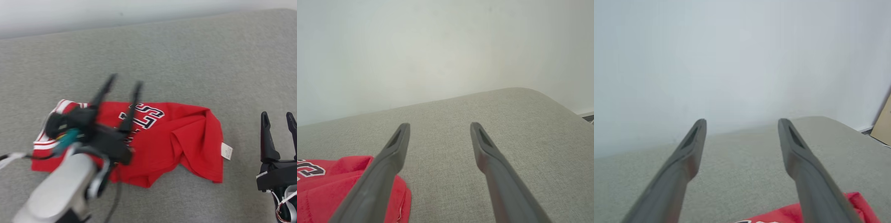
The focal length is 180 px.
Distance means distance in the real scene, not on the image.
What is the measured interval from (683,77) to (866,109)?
3.439 ft

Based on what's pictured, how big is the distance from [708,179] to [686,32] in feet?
1.053

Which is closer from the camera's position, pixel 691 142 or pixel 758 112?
pixel 691 142

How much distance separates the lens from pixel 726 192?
0.252 meters

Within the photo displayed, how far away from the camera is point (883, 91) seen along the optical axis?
1084mm

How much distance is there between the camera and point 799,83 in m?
0.673

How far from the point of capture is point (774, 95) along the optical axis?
633 millimetres

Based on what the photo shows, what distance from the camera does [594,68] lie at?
339mm

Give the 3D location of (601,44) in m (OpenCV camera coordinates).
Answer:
(-0.270, -0.127, 0.330)

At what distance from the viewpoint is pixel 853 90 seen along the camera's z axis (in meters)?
0.890

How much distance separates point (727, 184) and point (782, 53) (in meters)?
0.449

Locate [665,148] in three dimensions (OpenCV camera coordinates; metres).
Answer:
(-0.145, 0.068, 0.339)

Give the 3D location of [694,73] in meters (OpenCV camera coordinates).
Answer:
(-0.122, -0.095, 0.451)

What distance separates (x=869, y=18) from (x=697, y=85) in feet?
2.516

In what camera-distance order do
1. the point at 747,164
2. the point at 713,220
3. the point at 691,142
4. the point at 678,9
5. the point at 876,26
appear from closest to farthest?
the point at 691,142
the point at 713,220
the point at 747,164
the point at 678,9
the point at 876,26

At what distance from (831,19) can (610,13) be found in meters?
0.649

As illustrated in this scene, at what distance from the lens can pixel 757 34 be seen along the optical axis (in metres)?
0.503

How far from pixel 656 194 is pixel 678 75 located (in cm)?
40.7

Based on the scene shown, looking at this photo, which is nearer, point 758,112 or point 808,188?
point 808,188

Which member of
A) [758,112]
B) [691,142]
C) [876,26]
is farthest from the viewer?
[876,26]

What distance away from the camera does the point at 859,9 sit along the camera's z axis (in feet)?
2.227

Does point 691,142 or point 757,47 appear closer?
point 691,142

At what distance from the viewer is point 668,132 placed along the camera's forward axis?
476mm
